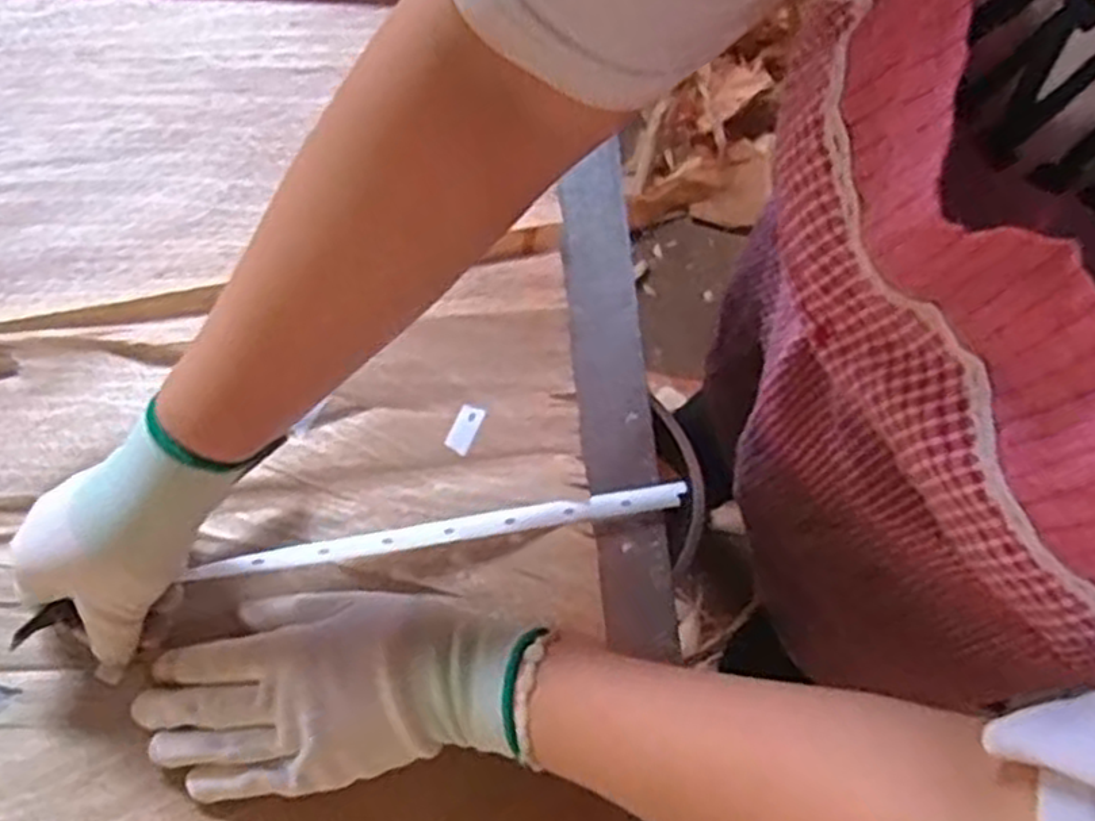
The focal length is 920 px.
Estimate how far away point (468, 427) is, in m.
0.51
